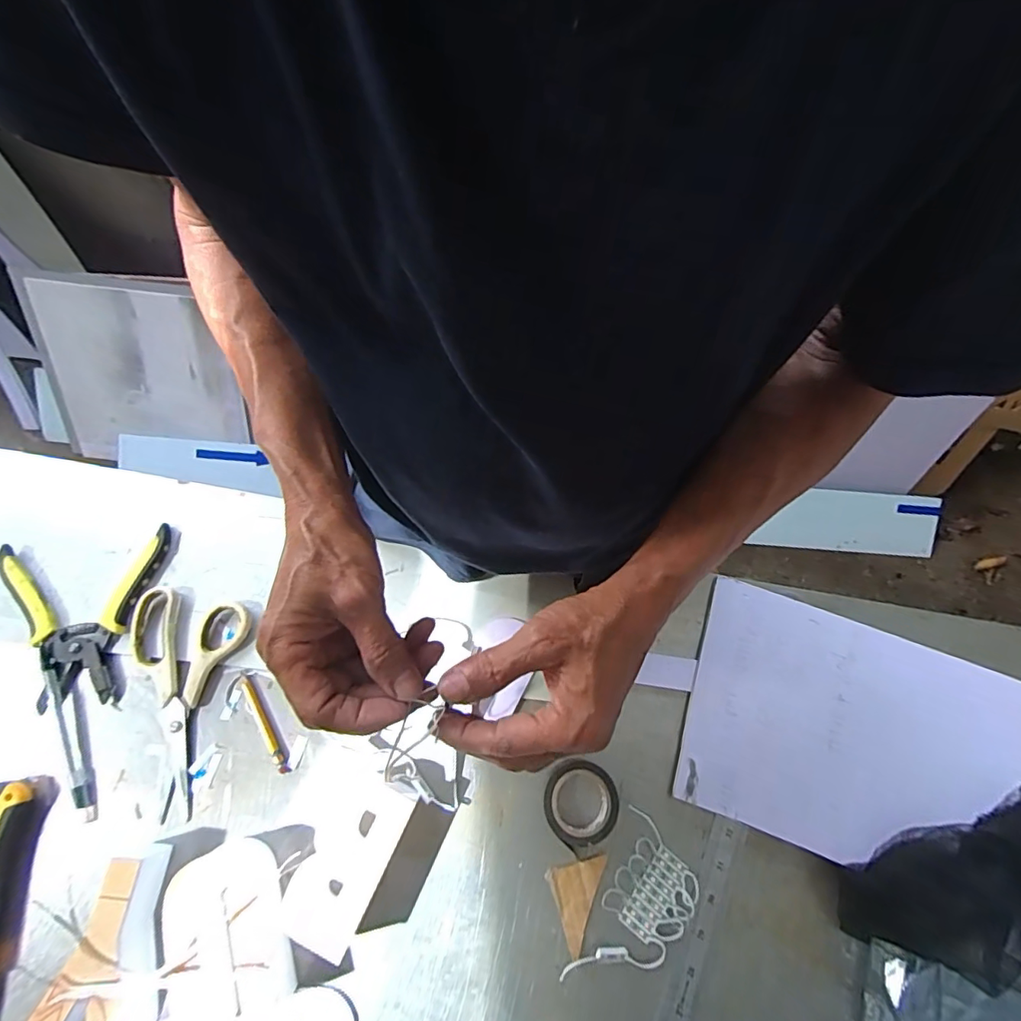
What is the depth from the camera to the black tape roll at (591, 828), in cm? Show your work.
Edge pixels: (580, 758), (580, 856)
True span parallel to the image plane: about 8.1 cm
Span in pixels = 856 - 758 = 98 px
Focal length: about 520 px
Depth = focal length * true span / span in pixels = 520 * 8.1 / 98 = 43.0 cm
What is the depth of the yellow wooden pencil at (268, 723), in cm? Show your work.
Edge pixels: (243, 674), (288, 772)
True span parallel to the image plane: about 9.3 cm
Span in pixels = sqrt((288 - 243)^2 + (772 - 674)^2) = 108 px
Depth = focal length * true span / span in pixels = 520 * 9.3 / 108 = 44.8 cm
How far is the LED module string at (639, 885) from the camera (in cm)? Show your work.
Edge pixels: (635, 807), (562, 982)
True span parallel to the image plane: about 14.7 cm
Span in pixels = sqrt((635 - 562)^2 + (982 - 807)^2) = 190 px
Depth = focal length * true span / span in pixels = 520 * 14.7 / 190 = 40.2 cm
